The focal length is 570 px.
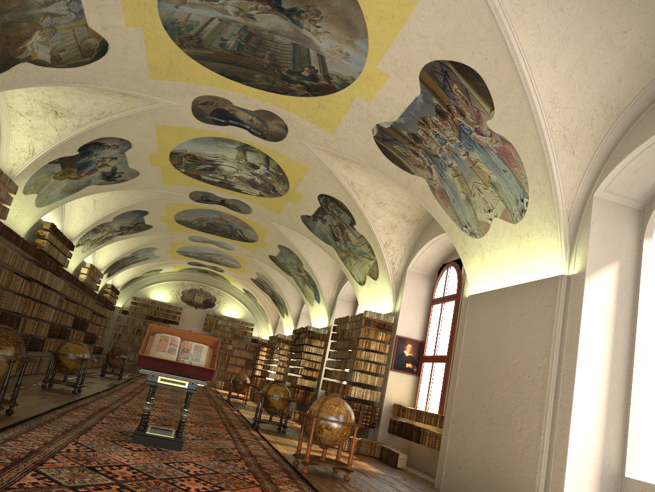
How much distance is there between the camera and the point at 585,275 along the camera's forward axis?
28.4 ft

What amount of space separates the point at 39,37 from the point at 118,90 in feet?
8.64

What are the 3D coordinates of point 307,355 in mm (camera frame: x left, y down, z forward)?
(828, 4014, 23298)

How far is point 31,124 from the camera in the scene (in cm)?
1403

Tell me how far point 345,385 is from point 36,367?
10.6 metres

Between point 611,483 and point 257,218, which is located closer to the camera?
point 611,483

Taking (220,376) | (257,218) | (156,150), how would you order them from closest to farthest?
(156,150)
(257,218)
(220,376)

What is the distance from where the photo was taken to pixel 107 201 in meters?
21.5

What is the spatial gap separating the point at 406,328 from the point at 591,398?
8.00m

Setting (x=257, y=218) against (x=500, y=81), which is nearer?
(x=500, y=81)

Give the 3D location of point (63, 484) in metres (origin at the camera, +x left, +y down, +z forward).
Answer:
(2.71, 2.32, 5.80)

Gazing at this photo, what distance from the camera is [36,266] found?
18839 mm

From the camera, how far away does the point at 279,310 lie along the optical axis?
3439 cm

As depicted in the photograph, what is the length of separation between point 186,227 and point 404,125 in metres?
17.3

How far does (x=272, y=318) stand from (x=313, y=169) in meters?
24.6

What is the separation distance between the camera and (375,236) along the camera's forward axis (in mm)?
16164

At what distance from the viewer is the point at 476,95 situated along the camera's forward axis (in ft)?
30.4

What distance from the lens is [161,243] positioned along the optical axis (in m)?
29.8

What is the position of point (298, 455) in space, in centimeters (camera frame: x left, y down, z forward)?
(53, 358, 1025)

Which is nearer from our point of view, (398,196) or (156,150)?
(398,196)

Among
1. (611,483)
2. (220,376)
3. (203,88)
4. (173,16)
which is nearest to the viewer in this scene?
(611,483)

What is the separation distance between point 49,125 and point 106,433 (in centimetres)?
830

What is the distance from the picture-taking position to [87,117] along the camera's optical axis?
13997 millimetres
